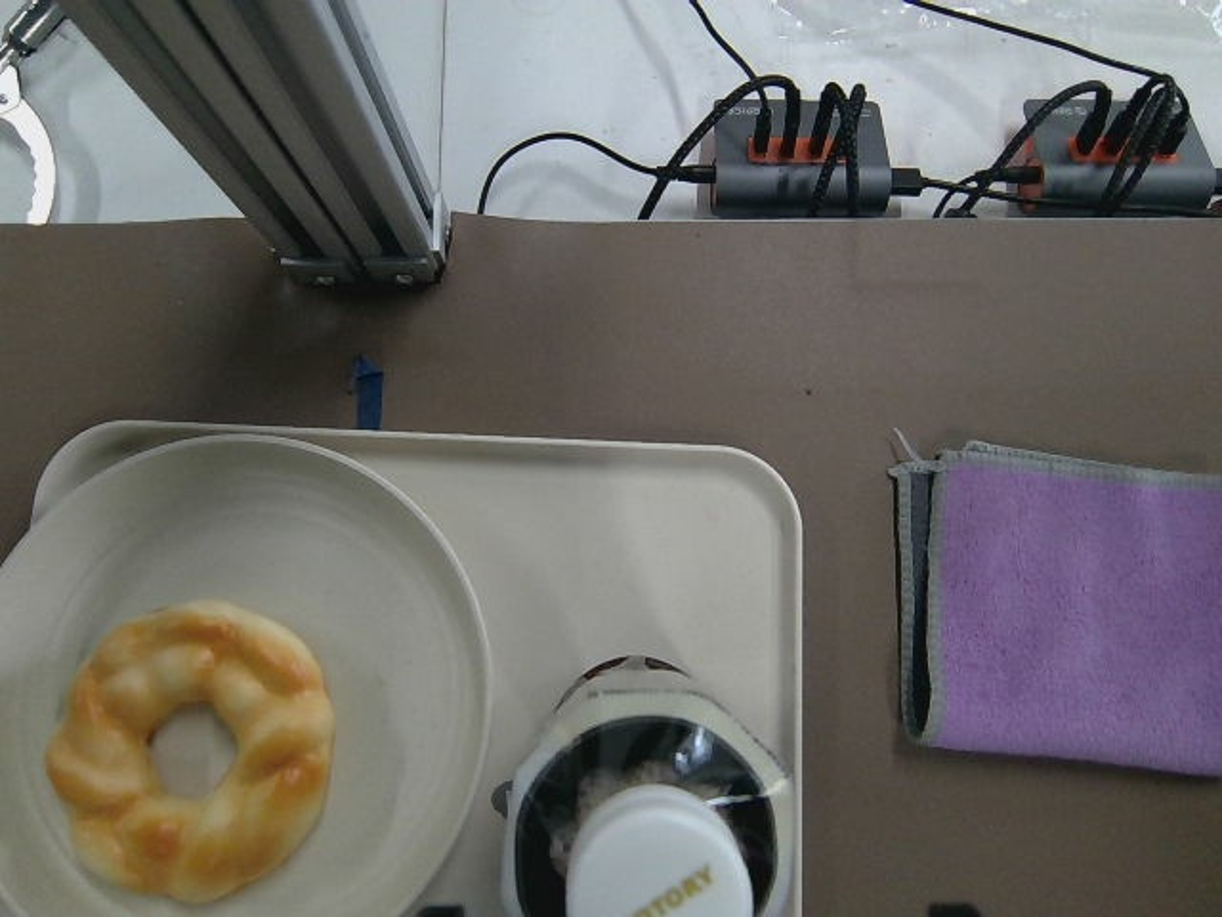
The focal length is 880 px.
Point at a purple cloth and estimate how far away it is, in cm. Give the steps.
Location: (1070, 614)
Endpoints: (1054, 455), (1054, 757)
Size in the image = 757 - 455 = 302 px
Real size ~ 11.7 cm
Distance from the camera = focal length * real size / size in the image = 880 * 11.7 / 302 = 34.1 cm
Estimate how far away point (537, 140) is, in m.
0.507
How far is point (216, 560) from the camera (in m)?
0.353
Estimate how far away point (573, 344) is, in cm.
37.8
